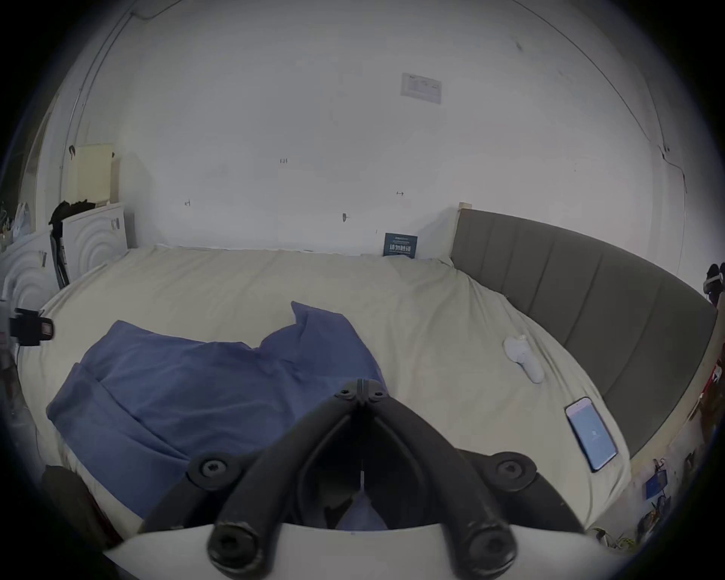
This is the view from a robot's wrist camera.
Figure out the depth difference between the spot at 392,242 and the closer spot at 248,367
32.4 inches
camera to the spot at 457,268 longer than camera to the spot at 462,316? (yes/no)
Yes
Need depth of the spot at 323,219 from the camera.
41.6 inches
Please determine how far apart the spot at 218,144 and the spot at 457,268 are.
56.7 inches
